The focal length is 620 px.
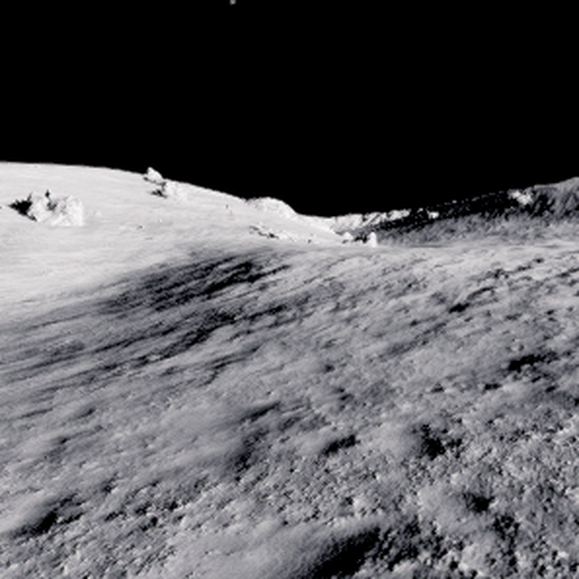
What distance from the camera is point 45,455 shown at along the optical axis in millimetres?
8437

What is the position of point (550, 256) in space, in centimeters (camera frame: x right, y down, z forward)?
(909, -128, 2274)

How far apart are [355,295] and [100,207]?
2183 inches

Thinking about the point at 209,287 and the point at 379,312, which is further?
the point at 209,287

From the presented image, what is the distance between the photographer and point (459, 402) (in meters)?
8.56

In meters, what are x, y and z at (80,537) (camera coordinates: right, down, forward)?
(-1.97, 2.28, 5.98)

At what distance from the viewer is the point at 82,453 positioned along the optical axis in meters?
8.35

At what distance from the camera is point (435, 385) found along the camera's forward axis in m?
9.45

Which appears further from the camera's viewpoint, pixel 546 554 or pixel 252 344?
pixel 252 344

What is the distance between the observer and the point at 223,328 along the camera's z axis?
657 inches

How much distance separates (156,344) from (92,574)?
10.8 meters

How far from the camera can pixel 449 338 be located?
1224cm

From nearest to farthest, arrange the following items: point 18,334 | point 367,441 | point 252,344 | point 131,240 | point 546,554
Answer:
1. point 546,554
2. point 367,441
3. point 252,344
4. point 18,334
5. point 131,240

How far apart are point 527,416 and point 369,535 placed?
320 centimetres

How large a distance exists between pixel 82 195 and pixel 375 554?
73127 millimetres

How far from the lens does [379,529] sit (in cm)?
554

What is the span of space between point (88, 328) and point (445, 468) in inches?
657

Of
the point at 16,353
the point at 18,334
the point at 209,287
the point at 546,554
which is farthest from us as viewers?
the point at 209,287

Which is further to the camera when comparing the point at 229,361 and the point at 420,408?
the point at 229,361

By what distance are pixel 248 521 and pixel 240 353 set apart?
755cm

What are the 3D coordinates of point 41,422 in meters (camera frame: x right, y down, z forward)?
(-4.01, 2.09, 10.05)

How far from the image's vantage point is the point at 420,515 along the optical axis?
5.70 metres

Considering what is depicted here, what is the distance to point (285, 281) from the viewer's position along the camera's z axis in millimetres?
24598
